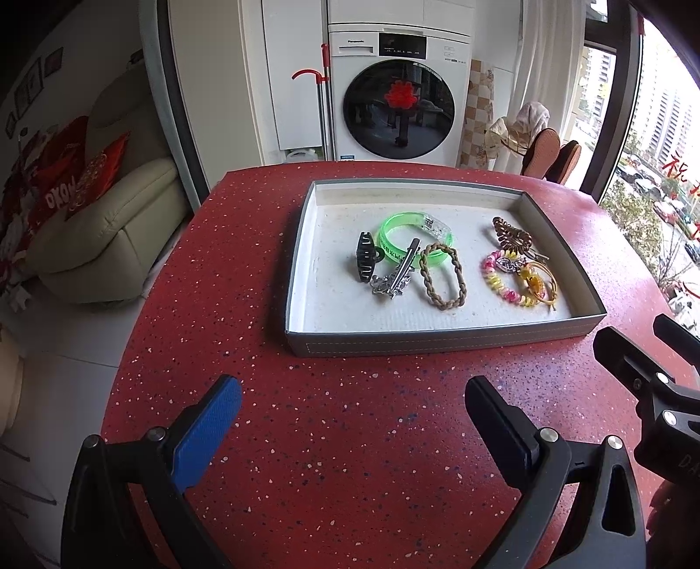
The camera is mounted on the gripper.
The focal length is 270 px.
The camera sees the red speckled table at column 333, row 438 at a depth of 16.1cm.
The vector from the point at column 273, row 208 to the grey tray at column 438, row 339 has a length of 26.5cm.
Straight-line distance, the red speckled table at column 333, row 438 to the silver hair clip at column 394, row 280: 13.2cm.
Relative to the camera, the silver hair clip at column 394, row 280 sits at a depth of 22.2cm.
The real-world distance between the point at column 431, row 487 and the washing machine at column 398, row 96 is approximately 123.0cm.
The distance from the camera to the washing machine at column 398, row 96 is 88.7cm.
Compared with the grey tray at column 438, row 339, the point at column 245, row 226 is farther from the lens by 13.0cm.
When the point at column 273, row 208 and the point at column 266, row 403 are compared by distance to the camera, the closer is the point at column 266, row 403.
